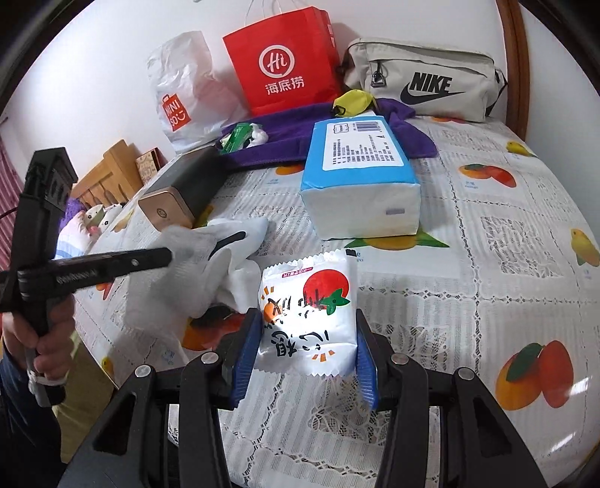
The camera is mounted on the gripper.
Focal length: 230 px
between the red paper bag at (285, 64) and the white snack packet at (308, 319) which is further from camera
red paper bag
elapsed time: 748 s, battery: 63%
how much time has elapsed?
748 seconds have elapsed.
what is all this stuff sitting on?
it's on a table covered with a white, fruit-print tablecloth.
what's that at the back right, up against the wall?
a light grey nike bag
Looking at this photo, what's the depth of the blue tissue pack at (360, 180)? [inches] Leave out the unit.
6.1
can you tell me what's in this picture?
a gripper is reaching toward a small white snack packet on a cluttered table, with bags, a blue and white pack and crumpled plastic behind it, and a hand holding another black device at the left.
